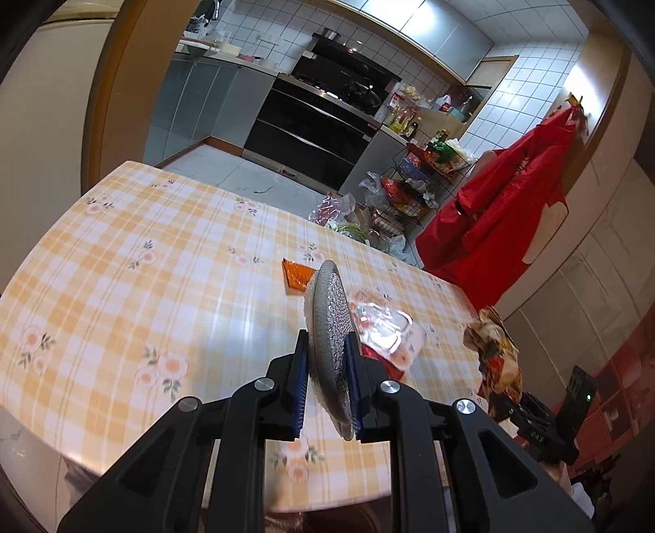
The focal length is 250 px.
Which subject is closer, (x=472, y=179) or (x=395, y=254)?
(x=472, y=179)

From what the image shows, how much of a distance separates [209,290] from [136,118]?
2.772ft

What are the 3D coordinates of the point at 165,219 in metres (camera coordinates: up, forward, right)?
(0.096, 0.383, -0.292)

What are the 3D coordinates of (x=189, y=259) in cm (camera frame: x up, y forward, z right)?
(2.1, 36.0, -21.7)

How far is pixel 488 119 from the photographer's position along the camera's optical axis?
118.3cm

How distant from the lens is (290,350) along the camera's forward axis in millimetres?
346

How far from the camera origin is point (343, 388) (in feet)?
0.323

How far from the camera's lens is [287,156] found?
1.901m

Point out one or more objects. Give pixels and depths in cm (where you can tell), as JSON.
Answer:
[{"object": "clear plastic wrapper", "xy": [384, 327]}, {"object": "red garment", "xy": [495, 217], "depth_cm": 70.0}, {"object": "wire rack", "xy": [414, 192]}, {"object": "orange wrapper", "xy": [297, 279], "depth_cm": 45.0}]

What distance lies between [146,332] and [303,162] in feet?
6.433

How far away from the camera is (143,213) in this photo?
0.363m

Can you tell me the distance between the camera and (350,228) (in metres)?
1.496

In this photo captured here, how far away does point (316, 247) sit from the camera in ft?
1.872

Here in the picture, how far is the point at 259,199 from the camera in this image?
5.056 ft

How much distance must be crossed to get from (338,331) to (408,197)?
1.580 m

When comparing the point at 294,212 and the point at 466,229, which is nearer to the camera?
the point at 466,229

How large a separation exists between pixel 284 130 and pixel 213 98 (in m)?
0.637

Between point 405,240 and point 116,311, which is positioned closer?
point 116,311
